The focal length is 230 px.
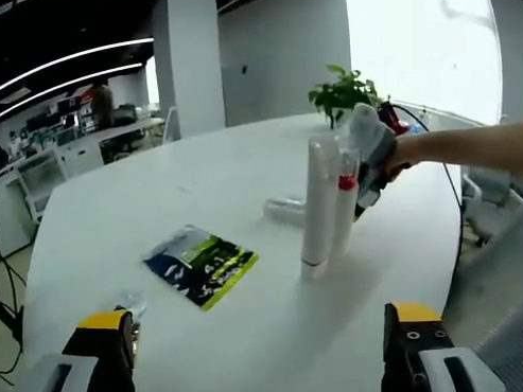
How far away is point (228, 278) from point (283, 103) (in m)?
3.047

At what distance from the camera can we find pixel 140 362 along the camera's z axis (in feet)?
0.559

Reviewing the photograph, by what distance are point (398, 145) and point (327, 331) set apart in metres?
0.270

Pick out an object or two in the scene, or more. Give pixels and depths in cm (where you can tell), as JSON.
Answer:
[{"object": "white bottle", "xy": [319, 206], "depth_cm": 22.3}, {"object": "white table", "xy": [227, 174], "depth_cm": 62.2}, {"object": "red band", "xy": [347, 182]}, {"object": "potted plant", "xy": [344, 91], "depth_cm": 95.7}, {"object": "small wrapper", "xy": [129, 299], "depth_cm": 25.1}, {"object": "clear bottle", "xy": [284, 208]}]

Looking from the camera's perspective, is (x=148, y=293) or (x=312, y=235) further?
(x=148, y=293)

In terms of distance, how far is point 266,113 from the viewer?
3.237m

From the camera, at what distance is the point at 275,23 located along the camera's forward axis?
2473 mm

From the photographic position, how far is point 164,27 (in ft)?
6.935

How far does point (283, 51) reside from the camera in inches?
102.79

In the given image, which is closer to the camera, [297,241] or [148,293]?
[148,293]

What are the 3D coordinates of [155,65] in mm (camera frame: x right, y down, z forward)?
(-1474, -1880, 2548)

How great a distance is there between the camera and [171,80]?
95.31 inches

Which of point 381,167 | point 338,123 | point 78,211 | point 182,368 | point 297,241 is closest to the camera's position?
point 182,368

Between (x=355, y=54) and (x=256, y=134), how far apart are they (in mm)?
1979

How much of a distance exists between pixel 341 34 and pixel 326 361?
9.474 feet

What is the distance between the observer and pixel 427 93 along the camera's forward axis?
1.668 m

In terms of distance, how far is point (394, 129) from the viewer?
964 millimetres

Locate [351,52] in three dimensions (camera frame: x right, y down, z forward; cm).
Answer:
(103.9, -164.9, 204.8)
